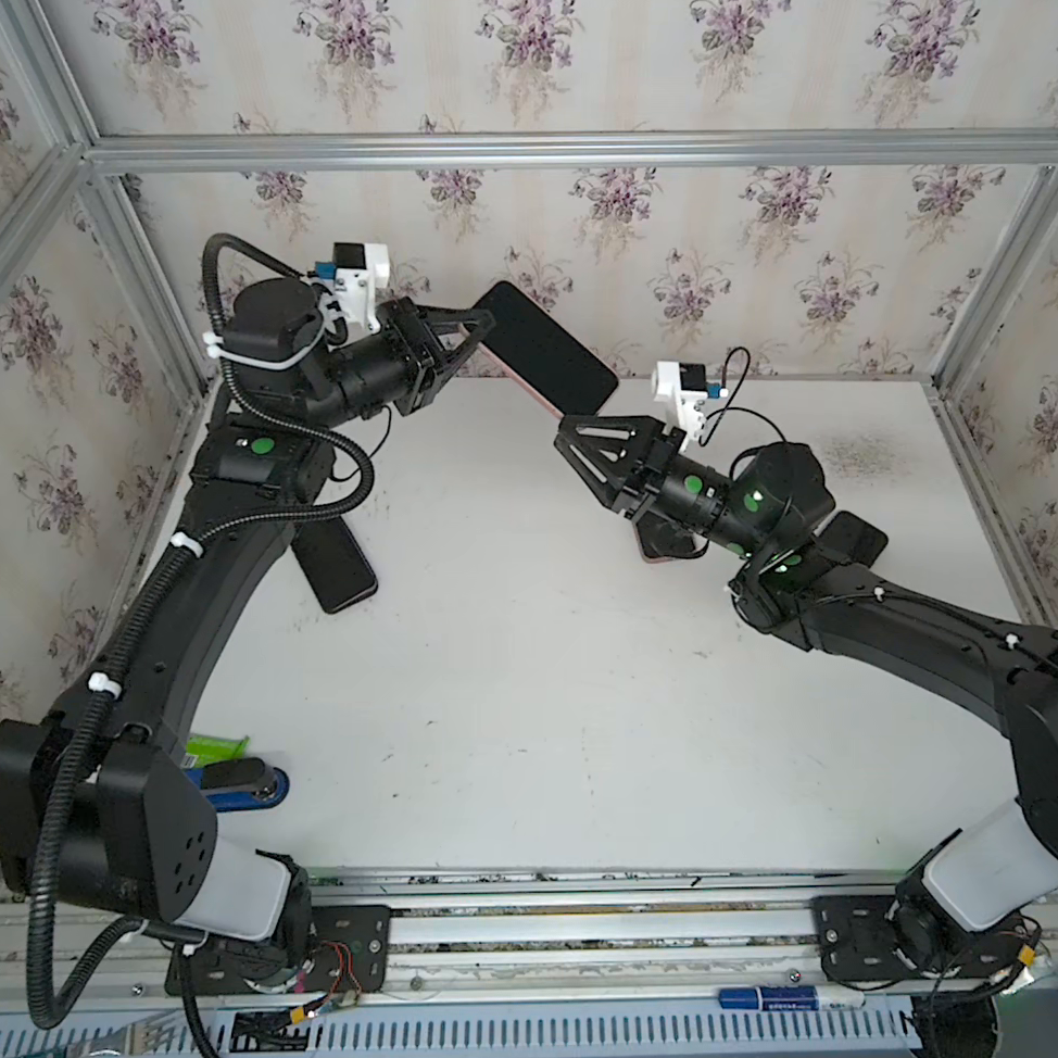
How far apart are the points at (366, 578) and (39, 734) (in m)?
0.57
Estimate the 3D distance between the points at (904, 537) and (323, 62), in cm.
95.8
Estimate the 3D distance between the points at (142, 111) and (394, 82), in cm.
32.1
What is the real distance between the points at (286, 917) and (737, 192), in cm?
97.5
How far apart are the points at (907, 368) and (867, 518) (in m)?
0.34
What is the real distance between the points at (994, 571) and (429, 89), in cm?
94.9
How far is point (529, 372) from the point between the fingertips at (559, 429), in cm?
5.8
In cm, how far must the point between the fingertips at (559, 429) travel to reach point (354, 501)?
22.0
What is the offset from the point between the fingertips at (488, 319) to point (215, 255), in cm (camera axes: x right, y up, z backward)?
-18.1, 2.0, 14.8
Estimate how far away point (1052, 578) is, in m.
1.05
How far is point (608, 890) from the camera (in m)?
0.80
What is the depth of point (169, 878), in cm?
43.1
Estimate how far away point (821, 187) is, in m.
1.07
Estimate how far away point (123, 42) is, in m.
0.93
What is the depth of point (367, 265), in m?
0.68
